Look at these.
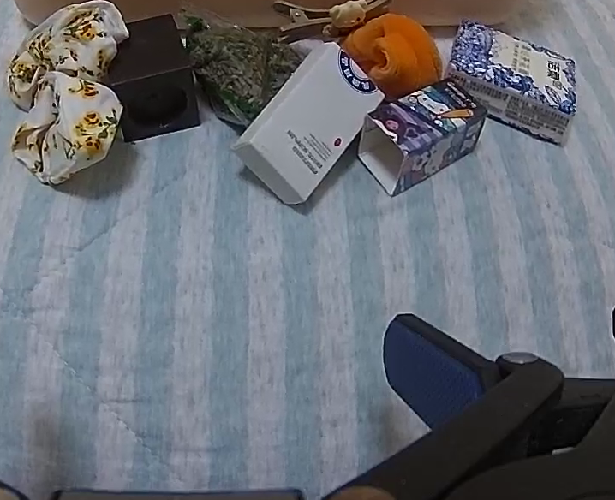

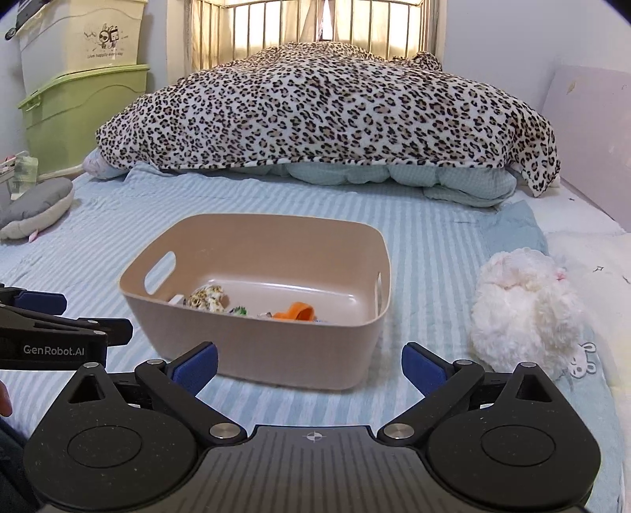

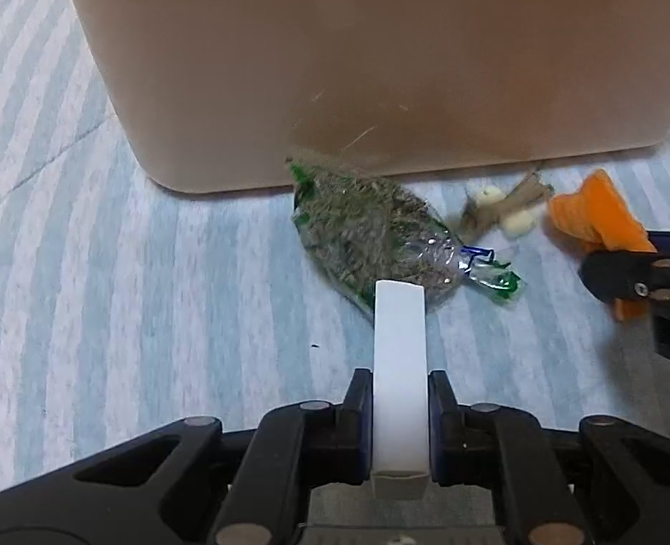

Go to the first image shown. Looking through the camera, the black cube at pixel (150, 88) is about 23.3 cm away.
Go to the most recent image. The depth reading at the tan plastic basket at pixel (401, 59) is 15.9 cm.
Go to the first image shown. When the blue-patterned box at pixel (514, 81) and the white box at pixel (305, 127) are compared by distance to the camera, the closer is the white box.
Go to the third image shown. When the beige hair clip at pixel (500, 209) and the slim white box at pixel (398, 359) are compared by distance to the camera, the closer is the slim white box.
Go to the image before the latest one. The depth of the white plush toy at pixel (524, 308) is 30.0 cm.
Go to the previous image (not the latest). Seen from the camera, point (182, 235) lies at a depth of 40.9 cm.
